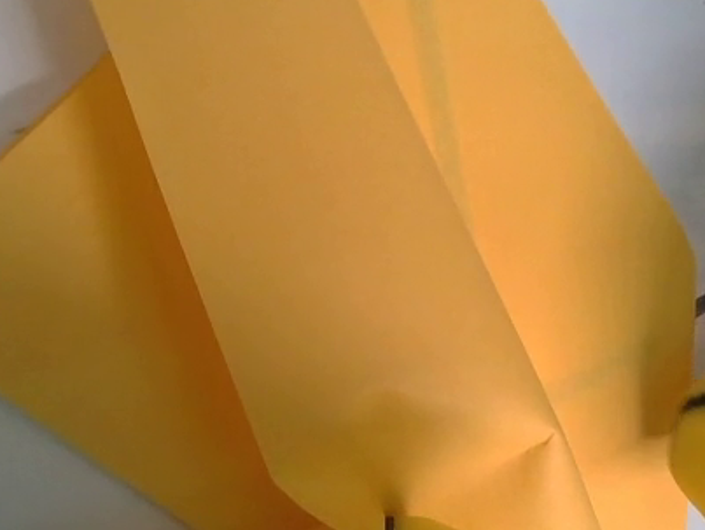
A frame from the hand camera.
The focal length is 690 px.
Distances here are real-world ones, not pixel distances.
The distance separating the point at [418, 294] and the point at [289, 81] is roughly 1.1 inches.
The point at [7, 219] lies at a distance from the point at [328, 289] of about 1.3 inches.
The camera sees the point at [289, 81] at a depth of 3.0 inches.
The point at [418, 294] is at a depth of 3.3 inches.
